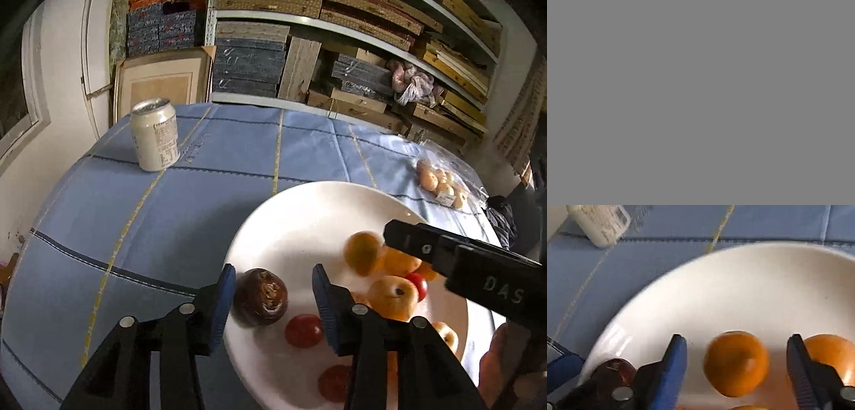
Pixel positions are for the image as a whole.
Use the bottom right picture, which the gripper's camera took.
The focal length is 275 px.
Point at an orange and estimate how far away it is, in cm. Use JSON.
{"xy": [736, 363], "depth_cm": 14.9}
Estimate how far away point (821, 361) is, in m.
0.134
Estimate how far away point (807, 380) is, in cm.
8.0
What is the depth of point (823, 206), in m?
0.268
